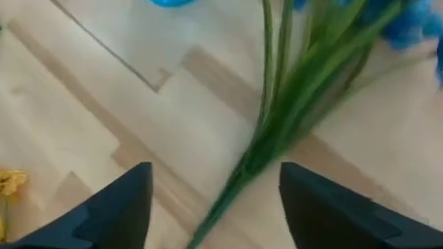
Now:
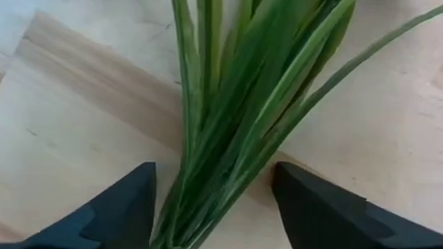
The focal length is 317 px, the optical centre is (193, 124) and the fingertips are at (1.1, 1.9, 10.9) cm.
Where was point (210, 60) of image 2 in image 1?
[280, 79]
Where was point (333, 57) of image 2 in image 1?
[356, 79]
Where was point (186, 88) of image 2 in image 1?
[264, 92]
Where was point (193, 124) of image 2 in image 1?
[265, 112]
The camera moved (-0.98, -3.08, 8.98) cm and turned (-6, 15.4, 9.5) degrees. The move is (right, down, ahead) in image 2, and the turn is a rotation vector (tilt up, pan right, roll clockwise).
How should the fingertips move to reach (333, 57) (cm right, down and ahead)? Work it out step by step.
Same point in image 1: (356, 79)
Lens distortion: small
Without the rotation = (356, 79) rotated by (6, -15.4, -9.5) degrees = (251, 32)
Disparity in x = 251 - 333 = -82 px
Pixels from centre = 251 - 193 = 58 px
Depth = (focal length × move right - pixels from centre × move ahead) / disparity = (317 × (-0.98) - 58 × 8.98) / (-82) = (-310.66 - 520.84) / (-82) = -831.5 / (-82) = 10.1 cm
Right of the camera = (x - centre x) × depth / focal length = (333 - 193) × 10.1 / 317 = 4.5 cm
Down from the camera = (y - centre y) × depth / focal length = (57 - 124) × 10.1 / 317 = -2.1 cm
From the fingertips = (right, down, depth) - fingertips = (4.5, -2.1, 10.1) - (1.1, 1.9, 10.9) = (3.4, -4.0, -0.8) cm
If I closed now, would that point be between the fingertips? no
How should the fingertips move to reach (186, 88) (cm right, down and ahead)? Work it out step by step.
Same point in image 1: (264, 92)
Lens distortion: small
Without the rotation = (264, 92) rotated by (6, -15.4, -9.5) degrees = (169, 55)
Disparity in y = 55 - 88 = -33 px
Pixels from centre = 55 - 124 = -69 px
Depth = (focal length × move down - pixels from centre × move ahead) / disparity = (317 × (-3.08) - (-69) × 8.98) / (-33) = (-976.36 - (-619.62)) / (-33) = -356.74 / (-33) = 10.8 cm
Right of the camera = (x - centre x) × depth / focal length = (186 - 193) × 10.8 / 317 = -0.2 cm
Down from the camera = (y - centre y) × depth / focal length = (88 - 124) × 10.8 / 317 = -1.2 cm
From the fingertips = (right, down, depth) - fingertips = (-0.2, -1.2, 10.8) - (1.1, 1.9, 10.9) = (-1.3, -3.1, -0.1) cm
If I closed now, would that point be between the fingertips? no
